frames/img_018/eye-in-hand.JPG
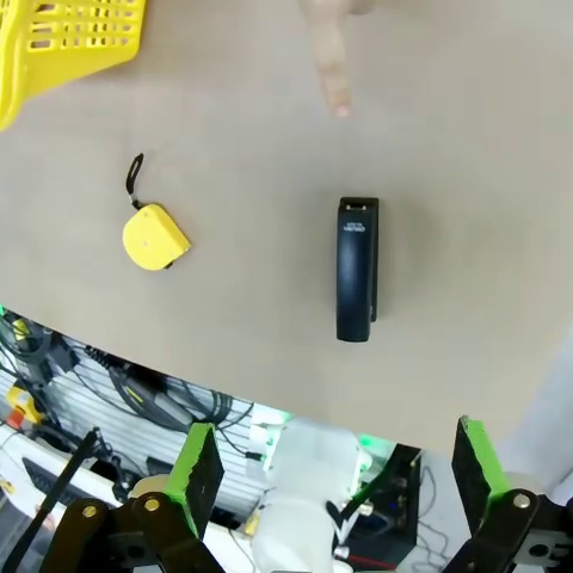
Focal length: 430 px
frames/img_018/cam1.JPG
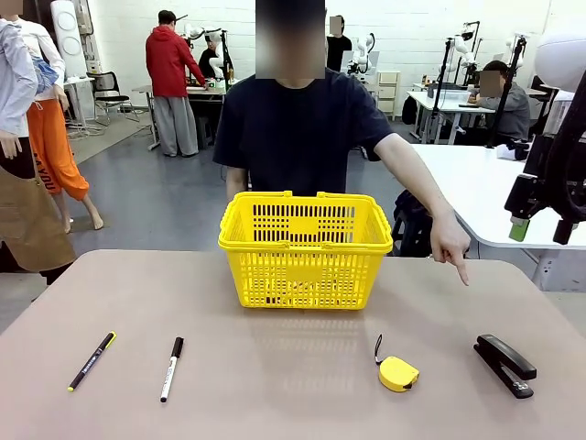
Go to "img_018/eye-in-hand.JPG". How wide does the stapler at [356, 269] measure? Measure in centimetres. 3.3
